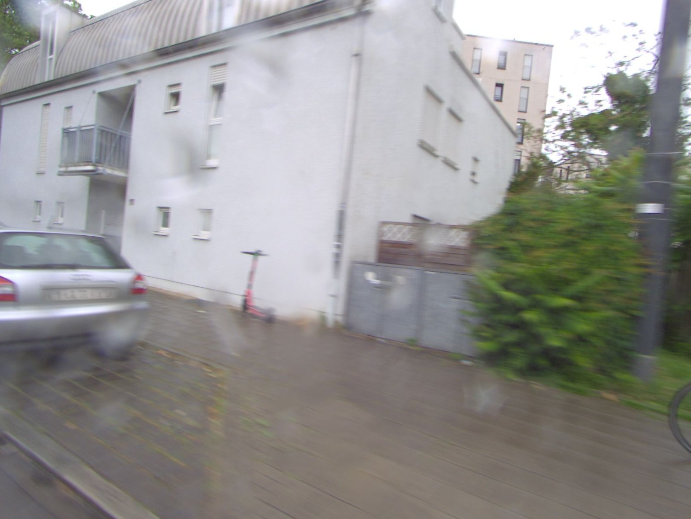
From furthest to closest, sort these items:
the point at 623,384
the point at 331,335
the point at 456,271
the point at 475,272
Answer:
1. the point at 331,335
2. the point at 456,271
3. the point at 475,272
4. the point at 623,384

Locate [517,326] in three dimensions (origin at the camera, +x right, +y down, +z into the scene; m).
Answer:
(2.28, 0.85, 5.51)

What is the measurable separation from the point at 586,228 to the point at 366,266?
3.62 metres

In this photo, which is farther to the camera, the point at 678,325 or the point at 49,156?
the point at 49,156

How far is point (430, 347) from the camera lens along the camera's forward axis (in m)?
6.59

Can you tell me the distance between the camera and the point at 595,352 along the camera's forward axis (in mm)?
5275

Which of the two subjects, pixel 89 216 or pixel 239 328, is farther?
pixel 89 216

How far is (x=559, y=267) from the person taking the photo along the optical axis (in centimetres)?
535

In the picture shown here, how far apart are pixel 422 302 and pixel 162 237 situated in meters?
7.19

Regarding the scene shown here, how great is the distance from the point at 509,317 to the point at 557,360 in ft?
2.54

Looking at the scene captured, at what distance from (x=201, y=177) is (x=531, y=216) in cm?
739

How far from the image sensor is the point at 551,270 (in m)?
5.26

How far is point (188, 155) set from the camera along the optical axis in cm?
1039

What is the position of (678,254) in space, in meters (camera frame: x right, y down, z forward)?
(6.94, -0.10, 8.56)

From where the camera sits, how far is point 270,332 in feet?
23.0

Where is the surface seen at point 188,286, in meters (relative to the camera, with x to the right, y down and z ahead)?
(-3.68, 0.61, 10.16)

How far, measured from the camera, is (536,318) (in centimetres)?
495

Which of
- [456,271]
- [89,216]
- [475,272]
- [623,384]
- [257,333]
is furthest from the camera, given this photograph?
[89,216]

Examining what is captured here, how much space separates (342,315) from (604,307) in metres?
4.13

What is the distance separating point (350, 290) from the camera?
25.2 ft

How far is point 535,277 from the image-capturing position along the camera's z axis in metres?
5.19

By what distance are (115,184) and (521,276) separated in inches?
494

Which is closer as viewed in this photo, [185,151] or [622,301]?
[622,301]
